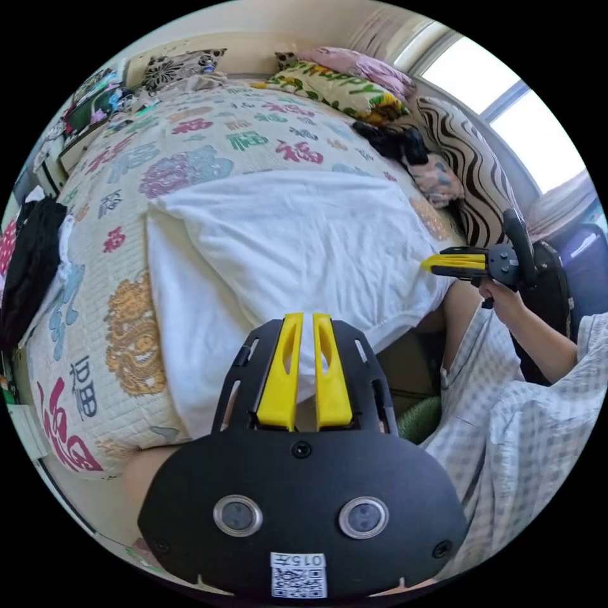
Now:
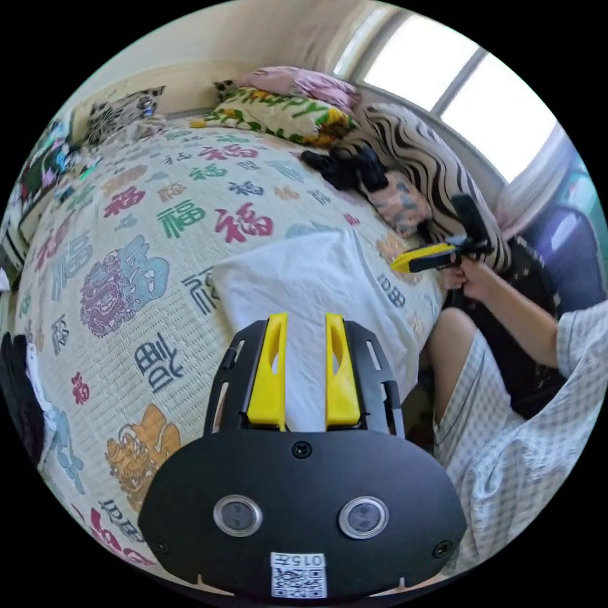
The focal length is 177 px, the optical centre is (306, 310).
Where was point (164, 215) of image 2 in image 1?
[232, 136]
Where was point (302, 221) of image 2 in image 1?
[347, 164]
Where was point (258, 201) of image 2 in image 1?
[312, 143]
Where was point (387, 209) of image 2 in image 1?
[424, 181]
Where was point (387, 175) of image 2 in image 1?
[429, 155]
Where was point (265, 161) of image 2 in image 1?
[320, 120]
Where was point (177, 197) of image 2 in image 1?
[244, 128]
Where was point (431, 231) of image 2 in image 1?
[461, 210]
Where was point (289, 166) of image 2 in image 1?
[342, 129]
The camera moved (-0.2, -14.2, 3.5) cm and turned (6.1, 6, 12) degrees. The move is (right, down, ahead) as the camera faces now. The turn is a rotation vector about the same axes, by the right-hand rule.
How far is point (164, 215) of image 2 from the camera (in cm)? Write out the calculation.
Same point in image 1: (232, 136)
Lens distortion: too large to triangulate
Estimated depth: about 25.1 cm
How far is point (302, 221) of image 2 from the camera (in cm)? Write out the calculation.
Same point in image 1: (347, 164)
Lens distortion: too large to triangulate
Estimated depth: about 34.8 cm
